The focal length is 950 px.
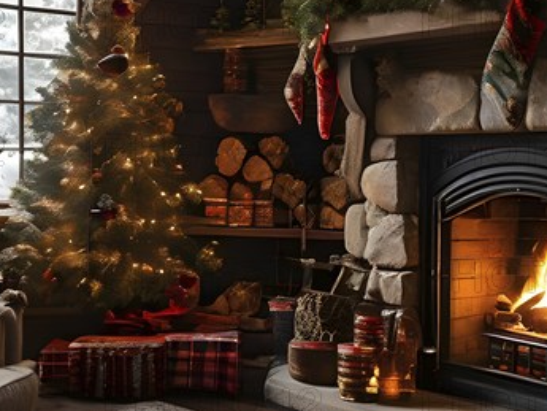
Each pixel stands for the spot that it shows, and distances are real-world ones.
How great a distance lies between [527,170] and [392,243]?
2.45ft

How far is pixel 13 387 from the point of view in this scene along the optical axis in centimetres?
270

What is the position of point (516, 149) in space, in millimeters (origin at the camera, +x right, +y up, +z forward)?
(954, 218, 3748)

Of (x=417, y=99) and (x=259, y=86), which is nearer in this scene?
(x=417, y=99)

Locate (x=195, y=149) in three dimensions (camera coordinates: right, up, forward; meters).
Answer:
(-0.44, 0.31, 5.35)

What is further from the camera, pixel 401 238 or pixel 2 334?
pixel 401 238

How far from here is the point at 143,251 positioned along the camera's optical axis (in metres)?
4.72

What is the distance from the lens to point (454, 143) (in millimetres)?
4059

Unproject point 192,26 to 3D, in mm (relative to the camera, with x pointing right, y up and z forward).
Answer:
(-457, 1013, 5353)

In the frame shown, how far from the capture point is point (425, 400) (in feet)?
12.9

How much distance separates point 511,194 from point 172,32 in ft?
7.54

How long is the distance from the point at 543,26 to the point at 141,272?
2.29 m

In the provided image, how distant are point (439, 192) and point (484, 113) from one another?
0.48 metres

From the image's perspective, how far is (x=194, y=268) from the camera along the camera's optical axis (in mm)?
5089

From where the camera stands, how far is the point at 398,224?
4193 millimetres

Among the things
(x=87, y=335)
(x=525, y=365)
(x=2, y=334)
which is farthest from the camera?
(x=87, y=335)

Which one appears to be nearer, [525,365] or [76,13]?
[525,365]

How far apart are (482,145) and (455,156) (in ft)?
0.54

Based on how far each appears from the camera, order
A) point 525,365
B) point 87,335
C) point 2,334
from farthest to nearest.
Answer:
1. point 87,335
2. point 525,365
3. point 2,334

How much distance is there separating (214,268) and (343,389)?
4.26 ft

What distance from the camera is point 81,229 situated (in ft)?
15.2

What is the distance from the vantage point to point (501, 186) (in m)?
3.83

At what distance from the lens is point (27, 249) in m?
4.56
